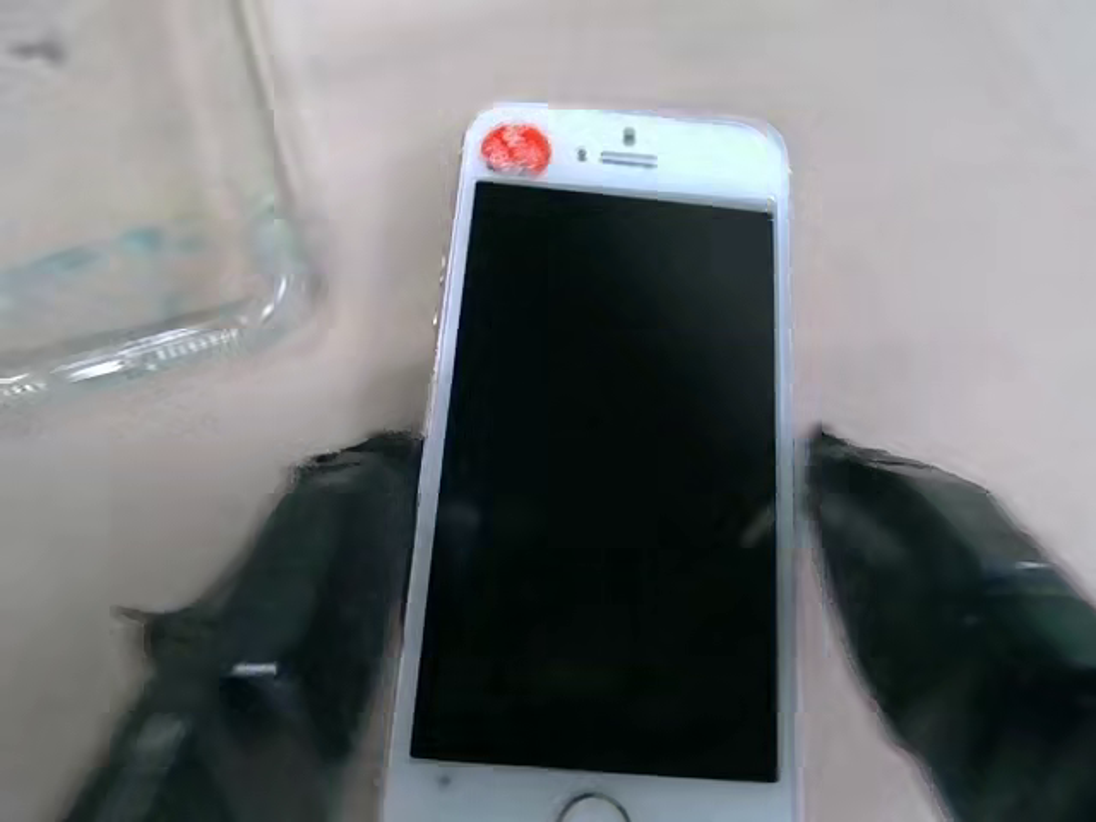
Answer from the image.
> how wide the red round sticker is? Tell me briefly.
Around 11 mm across.
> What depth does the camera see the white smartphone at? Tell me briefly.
The depth is 89 mm.
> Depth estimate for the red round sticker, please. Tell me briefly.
Somewhere near 110 mm.
